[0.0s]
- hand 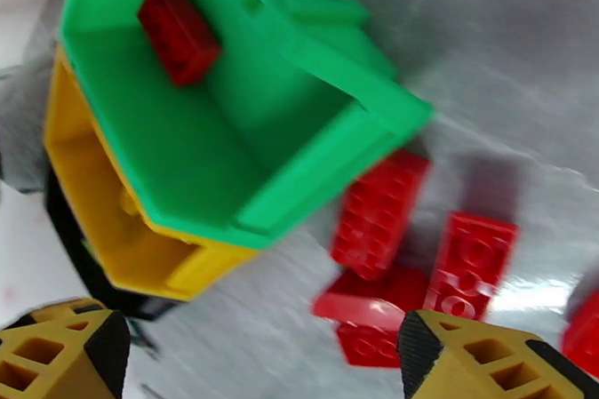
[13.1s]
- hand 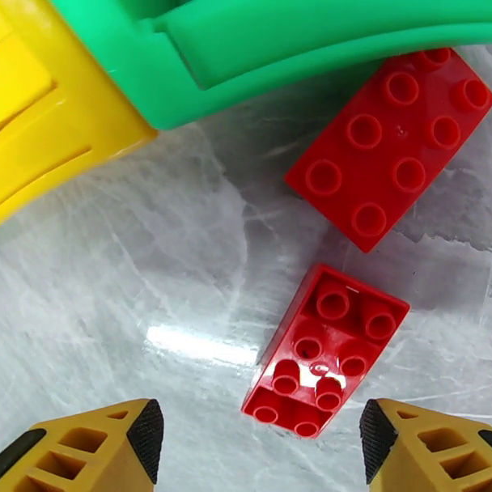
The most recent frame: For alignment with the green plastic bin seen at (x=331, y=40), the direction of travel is right.
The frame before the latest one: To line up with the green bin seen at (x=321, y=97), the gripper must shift right.
